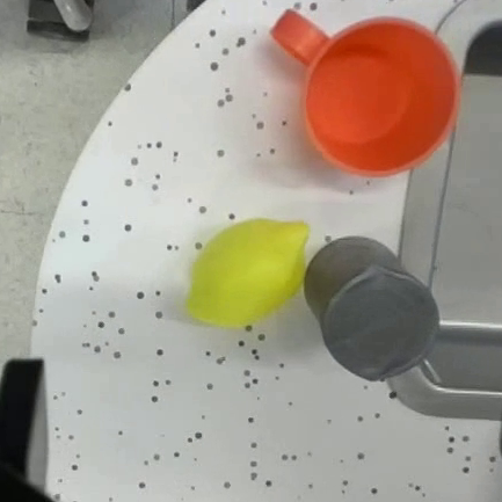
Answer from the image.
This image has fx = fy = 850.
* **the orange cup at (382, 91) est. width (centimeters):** 6
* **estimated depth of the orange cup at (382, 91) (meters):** 0.35
